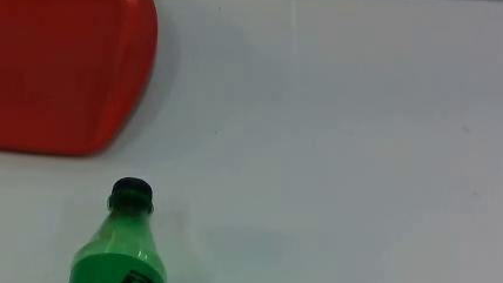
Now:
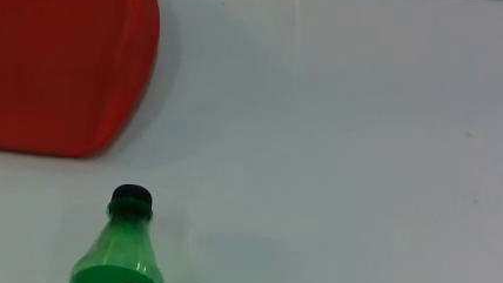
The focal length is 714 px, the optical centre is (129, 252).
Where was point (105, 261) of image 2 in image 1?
[106, 249]
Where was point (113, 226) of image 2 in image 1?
[114, 218]
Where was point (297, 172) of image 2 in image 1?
[297, 166]
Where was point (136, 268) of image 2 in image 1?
[138, 255]
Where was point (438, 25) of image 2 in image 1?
[434, 25]
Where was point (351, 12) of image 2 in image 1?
[347, 14]
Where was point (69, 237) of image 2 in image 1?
[70, 232]
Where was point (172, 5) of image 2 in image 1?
[169, 11]
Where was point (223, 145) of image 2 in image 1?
[223, 141]
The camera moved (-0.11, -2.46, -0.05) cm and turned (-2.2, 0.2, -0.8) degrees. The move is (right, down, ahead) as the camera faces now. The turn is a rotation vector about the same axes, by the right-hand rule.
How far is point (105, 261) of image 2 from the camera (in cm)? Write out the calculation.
In image 1: (106, 249)
Lens distortion: small
Corrected for the turn = (106, 249) rotated by (2.2, -0.2, 0.8) degrees = (104, 221)
Shift in y = 221 - 261 = -40 px
Pixels from centre = 221 - 252 = -31 px
Depth = (focal length * move down - pixels from centre * move ahead) / shift = (714 * (-2.46) - (-31) * (-0.05)) / (-40) = (-1756.44 - 1.55) / (-40) = -1757.99 / (-40) = 43.9 cm
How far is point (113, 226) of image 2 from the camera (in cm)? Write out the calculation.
In image 1: (114, 218)
Lens distortion: small
Corrected for the turn = (114, 218) rotated by (2.2, -0.2, 0.8) degrees = (112, 190)
Shift in y = 190 - 226 = -36 px
Pixels from centre = 190 - 252 = -62 px
Depth = (focal length * move down - pixels from centre * move ahead) / shift = (714 * (-2.46) - (-62) * (-0.05)) / (-36) = (-1756.44 - 3.1) / (-36) = -1759.54 / (-36) = 48.9 cm
